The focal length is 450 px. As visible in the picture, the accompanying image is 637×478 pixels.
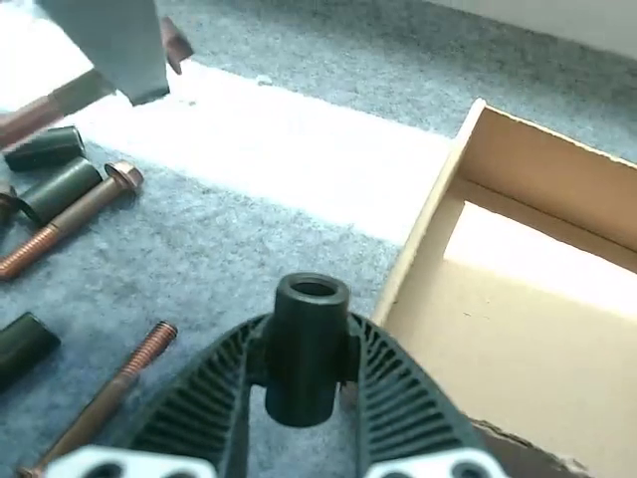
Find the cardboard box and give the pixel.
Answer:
(428, 240)

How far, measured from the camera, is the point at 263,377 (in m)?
0.11

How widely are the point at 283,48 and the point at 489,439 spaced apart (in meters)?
0.28

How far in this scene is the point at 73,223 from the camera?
0.675 ft

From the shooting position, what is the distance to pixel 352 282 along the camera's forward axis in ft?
0.71

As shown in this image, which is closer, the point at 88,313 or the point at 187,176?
the point at 88,313

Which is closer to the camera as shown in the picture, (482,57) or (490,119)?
(490,119)

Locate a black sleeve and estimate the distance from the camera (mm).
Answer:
[311, 300], 103 mm

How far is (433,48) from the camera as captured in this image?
35.1 cm

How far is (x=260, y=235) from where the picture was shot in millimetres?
224

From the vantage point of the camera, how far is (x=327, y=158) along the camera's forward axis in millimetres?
263

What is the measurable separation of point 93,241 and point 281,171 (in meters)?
0.10

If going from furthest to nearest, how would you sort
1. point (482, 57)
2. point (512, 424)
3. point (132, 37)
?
point (482, 57), point (512, 424), point (132, 37)

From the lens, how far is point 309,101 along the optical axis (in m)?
0.29

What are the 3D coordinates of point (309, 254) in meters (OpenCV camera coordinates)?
(-0.010, 0.007, 0.221)

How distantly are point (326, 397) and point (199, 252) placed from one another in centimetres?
12.4

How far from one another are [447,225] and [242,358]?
169 mm

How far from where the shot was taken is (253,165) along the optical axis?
0.25 m

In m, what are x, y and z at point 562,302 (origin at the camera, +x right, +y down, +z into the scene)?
(0.116, 0.031, 0.225)
